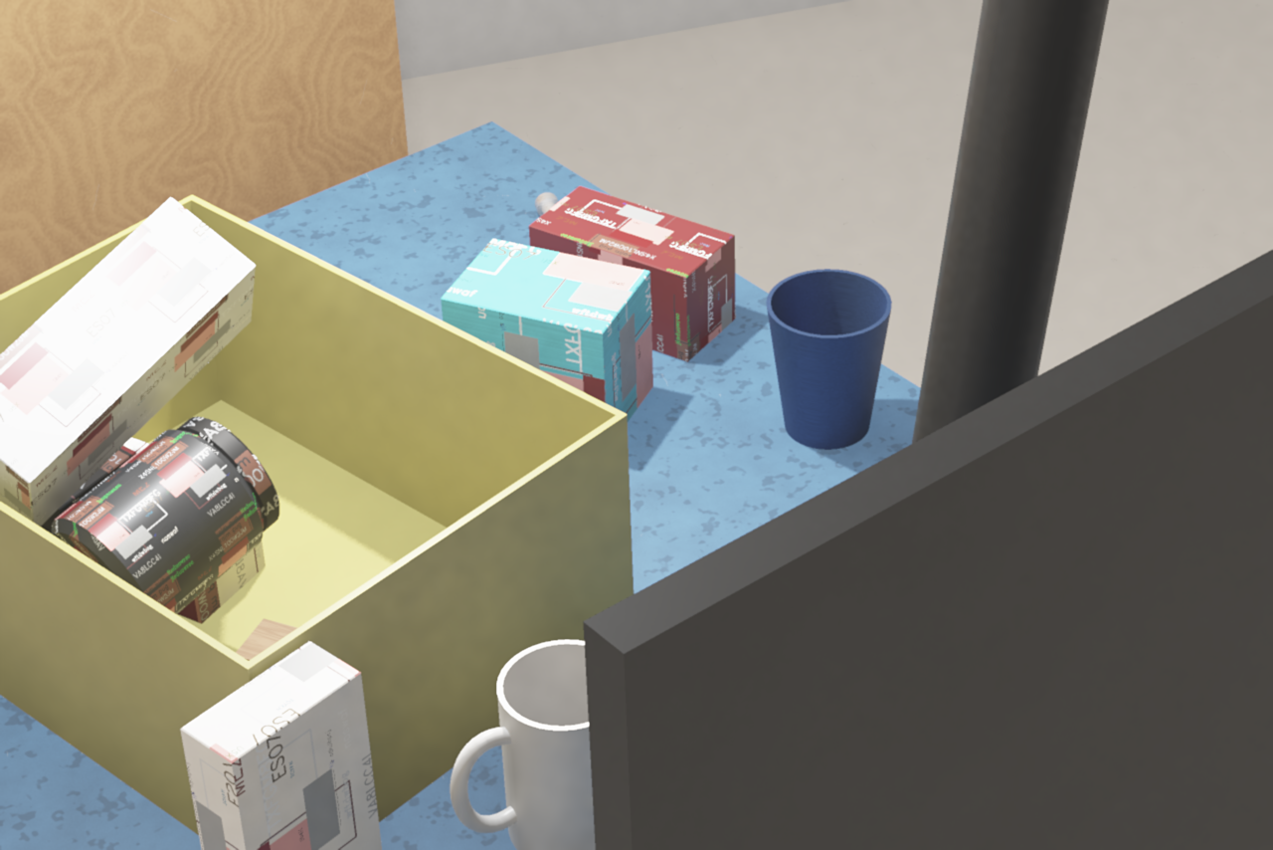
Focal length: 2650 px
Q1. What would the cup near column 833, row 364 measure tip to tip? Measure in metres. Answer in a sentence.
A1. Measured along its longest side, the cup near column 833, row 364 is about 0.12 meters.

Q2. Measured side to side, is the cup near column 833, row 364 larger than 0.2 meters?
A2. No.

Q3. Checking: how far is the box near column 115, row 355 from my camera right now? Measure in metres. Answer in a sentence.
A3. The box near column 115, row 355 is at a depth of 1.59 meters.

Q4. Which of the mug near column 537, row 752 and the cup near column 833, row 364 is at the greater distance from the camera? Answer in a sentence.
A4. Of the two, the mug near column 537, row 752 and the cup near column 833, row 364, the farther is the cup.

